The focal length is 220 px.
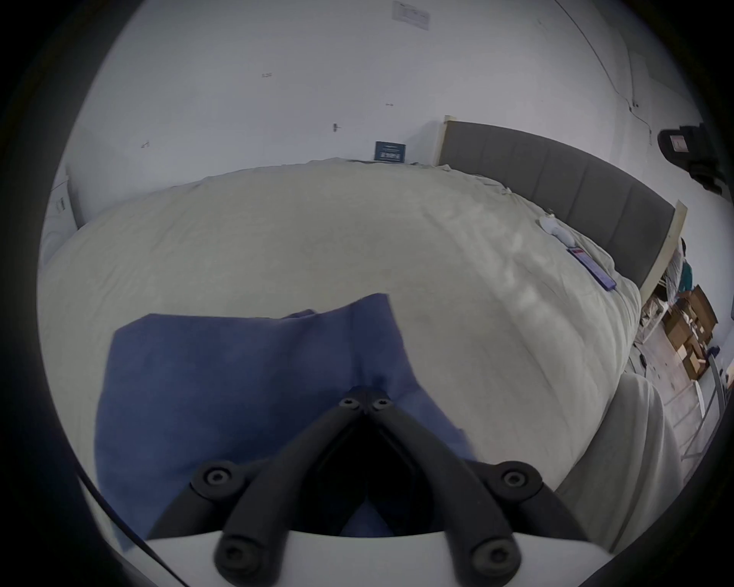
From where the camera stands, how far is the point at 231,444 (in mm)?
89

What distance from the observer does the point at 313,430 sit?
0.068 metres

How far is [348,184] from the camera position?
490 mm

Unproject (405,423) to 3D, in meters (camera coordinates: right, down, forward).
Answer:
(0.014, 0.050, 0.073)

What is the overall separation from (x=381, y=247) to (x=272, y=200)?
0.261 meters

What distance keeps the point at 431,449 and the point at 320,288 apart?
174mm

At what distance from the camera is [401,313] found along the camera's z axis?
0.197 metres

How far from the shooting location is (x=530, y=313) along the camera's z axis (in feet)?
0.712

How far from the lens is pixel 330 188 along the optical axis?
45.6cm

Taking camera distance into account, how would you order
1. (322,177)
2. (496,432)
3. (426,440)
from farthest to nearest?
(322,177)
(496,432)
(426,440)

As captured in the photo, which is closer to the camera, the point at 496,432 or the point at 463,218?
the point at 496,432

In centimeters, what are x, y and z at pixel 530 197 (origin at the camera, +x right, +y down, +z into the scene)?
(58.9, -35.1, 58.7)

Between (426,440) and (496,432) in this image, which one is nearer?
(426,440)

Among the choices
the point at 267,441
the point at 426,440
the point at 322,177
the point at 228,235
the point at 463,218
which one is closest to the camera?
the point at 426,440

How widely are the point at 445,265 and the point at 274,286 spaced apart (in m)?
0.205

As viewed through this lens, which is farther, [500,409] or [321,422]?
[500,409]

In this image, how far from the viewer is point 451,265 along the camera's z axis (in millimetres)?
269

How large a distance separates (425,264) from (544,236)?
443mm

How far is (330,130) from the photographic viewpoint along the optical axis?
0.850 m

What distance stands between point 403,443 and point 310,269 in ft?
0.646

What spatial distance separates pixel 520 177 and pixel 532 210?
174 mm

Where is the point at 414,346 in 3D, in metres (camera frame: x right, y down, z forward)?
(0.038, 0.043, 0.172)

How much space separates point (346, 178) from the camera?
54.5 centimetres
